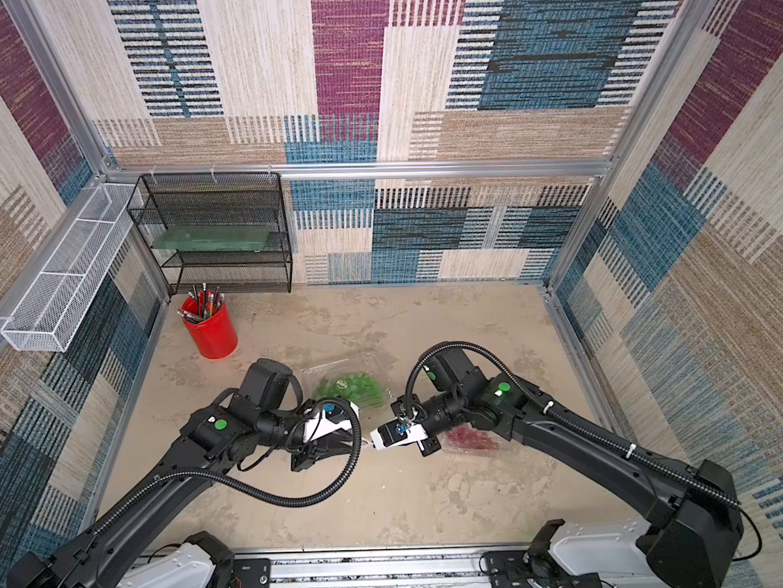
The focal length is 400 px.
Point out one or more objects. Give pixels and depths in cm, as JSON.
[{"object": "pens in cup", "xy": [203, 305], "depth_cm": 101.1}, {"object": "red pen cup", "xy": [207, 319], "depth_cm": 97.2}, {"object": "green tray on shelf", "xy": [183, 238], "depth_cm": 100.0}, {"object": "black wire mesh shelf", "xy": [201, 229], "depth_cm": 109.2}]
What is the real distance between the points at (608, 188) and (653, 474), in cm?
80.2
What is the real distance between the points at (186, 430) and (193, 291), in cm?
55.0
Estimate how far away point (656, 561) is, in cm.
45.0
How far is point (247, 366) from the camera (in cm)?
105.6
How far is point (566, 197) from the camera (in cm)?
105.3
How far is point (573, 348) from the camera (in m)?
1.128
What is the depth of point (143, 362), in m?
1.133
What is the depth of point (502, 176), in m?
1.009
